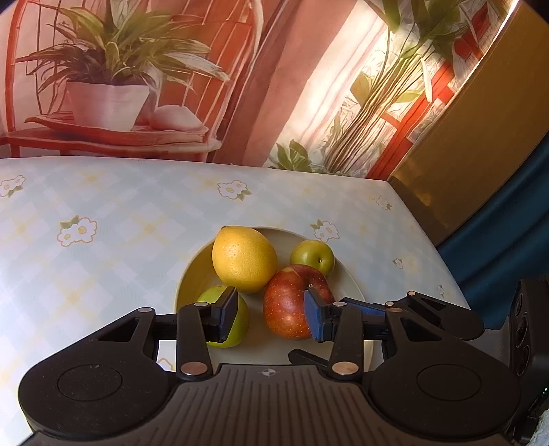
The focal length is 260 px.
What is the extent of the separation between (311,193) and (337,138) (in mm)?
215

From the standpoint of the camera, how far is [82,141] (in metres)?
0.332

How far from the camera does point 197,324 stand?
85 millimetres

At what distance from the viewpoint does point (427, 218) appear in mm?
713

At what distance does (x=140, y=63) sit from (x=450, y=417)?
43.0 cm

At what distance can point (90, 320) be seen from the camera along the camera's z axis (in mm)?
168

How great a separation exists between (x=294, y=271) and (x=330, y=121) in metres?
0.392

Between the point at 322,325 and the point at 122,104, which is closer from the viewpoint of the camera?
the point at 322,325

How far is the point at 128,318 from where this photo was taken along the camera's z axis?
0.269 ft

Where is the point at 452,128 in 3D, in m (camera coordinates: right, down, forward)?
(0.489, -0.277, 0.516)

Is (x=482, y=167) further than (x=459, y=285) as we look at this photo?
No

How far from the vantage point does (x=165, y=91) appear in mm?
326

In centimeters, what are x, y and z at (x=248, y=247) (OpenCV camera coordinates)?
(-1.7, 1.2, 21.0)

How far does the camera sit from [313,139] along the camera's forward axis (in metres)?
0.518

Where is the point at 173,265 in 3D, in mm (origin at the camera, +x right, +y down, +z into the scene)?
(-92, 32, 234)

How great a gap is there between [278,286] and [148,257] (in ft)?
0.419

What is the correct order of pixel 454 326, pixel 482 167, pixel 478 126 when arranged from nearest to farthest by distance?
pixel 454 326
pixel 478 126
pixel 482 167

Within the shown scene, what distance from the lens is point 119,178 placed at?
0.271m

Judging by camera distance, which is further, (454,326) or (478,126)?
(478,126)

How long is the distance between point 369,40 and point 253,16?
21.4cm

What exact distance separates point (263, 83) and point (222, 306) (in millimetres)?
386

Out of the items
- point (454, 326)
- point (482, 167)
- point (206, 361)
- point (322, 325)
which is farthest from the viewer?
point (482, 167)

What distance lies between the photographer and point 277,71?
0.363 meters
